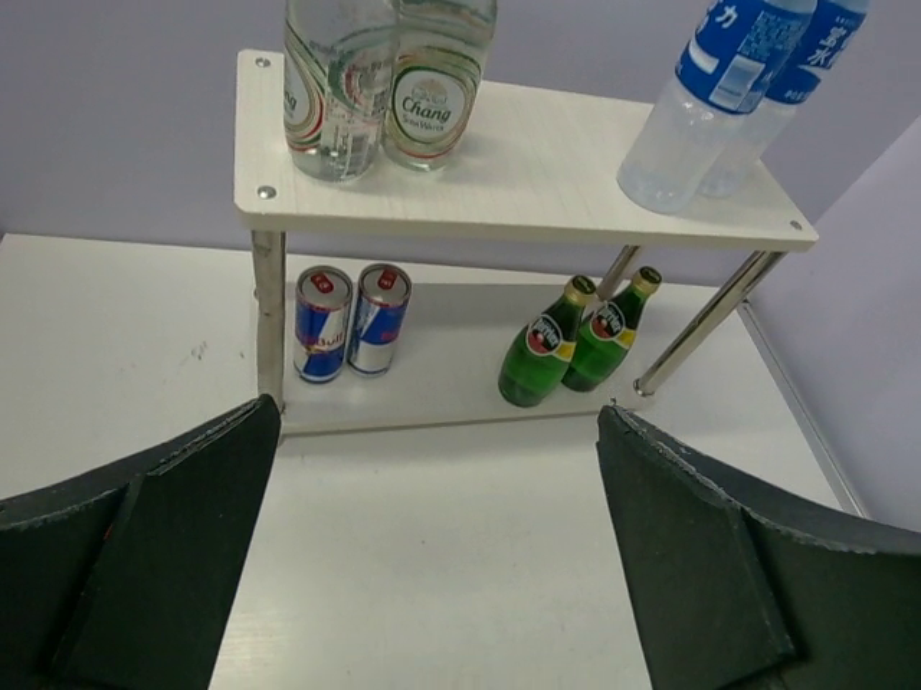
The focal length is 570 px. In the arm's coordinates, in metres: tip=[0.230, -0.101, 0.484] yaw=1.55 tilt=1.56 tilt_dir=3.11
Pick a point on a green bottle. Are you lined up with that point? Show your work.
Green bottle: pixel (538, 355)
Spot straight below the gripper: (307, 681)
Offset right in the picture ≈ 0.176 m
Offset up in the picture ≈ 0.283 m
Picture right, in the arm's axes = (cos(yaw), sin(yaw)) = (cos(1.55), sin(1.55)) = (0.021, 1.000)
Picture up, in the arm's axes = (-sin(yaw), cos(yaw)) = (-1.000, 0.021)
Move = offset right · picture right + offset up · picture up = 0.176 · (0.021, 1.000) + 0.283 · (-1.000, 0.021) = (-0.279, 0.182) m
Target = tip + move = (0.230, -0.101) + (-0.279, 0.182) = (-0.049, 0.081) m
Length of the move = √((-0.279)² + 0.182²) = 0.333 m
Lined up (within 0.02 m)? 0.333 ≥ 0.02, so no
